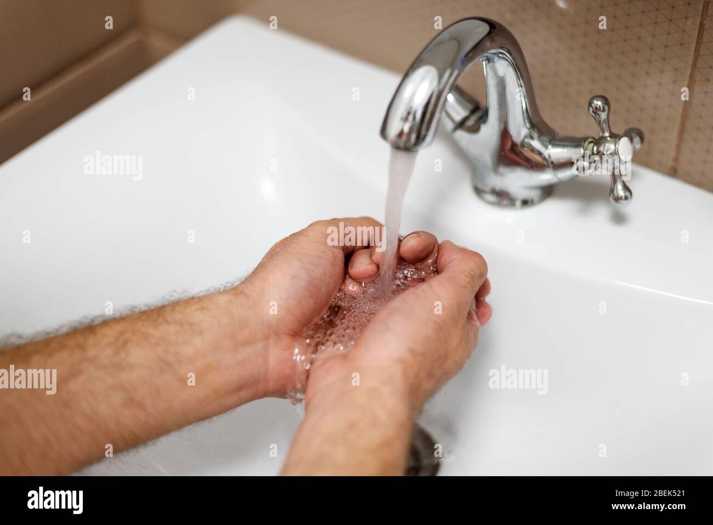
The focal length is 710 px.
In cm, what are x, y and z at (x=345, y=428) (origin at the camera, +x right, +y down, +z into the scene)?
(-1, 11, 46)

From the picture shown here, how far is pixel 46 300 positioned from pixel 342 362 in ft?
0.95

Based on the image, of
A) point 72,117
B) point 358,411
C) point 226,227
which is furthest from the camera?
point 72,117

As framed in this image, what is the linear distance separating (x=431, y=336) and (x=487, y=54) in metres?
0.21

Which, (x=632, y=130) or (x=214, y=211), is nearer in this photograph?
(x=632, y=130)

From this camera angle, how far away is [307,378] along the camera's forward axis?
22.4 inches

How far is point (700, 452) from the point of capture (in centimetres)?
52

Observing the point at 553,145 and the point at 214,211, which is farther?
the point at 214,211

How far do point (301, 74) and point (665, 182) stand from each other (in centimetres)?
39

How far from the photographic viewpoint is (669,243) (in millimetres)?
602

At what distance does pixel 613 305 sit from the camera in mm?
592

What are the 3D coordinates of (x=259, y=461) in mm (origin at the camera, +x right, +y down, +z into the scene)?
(-87, 177, 631)

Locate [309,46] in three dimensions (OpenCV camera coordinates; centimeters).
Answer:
(-5, -25, 81)

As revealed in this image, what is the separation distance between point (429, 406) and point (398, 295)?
0.13 metres

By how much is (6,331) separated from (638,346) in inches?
21.1

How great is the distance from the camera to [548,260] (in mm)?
609

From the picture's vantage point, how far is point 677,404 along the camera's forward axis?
1.83 feet

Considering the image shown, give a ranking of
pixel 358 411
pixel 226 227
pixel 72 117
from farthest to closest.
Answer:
pixel 72 117 > pixel 226 227 > pixel 358 411

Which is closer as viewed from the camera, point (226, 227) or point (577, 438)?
point (577, 438)

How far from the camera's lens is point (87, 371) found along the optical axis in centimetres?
54

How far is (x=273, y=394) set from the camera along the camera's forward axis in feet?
1.95

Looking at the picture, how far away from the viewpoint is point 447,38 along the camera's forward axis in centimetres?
48

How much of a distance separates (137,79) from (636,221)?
533 mm
